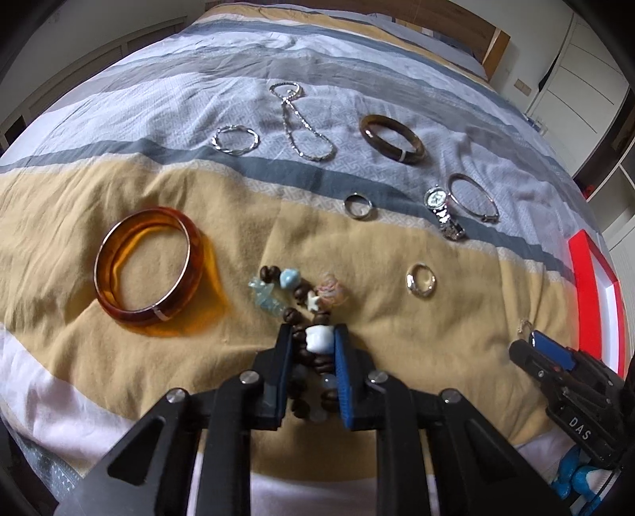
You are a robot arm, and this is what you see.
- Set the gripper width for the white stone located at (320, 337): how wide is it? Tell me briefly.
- My estimate is 1.3 cm.
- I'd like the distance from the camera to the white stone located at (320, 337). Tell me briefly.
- Somewhere near 10.8 cm.
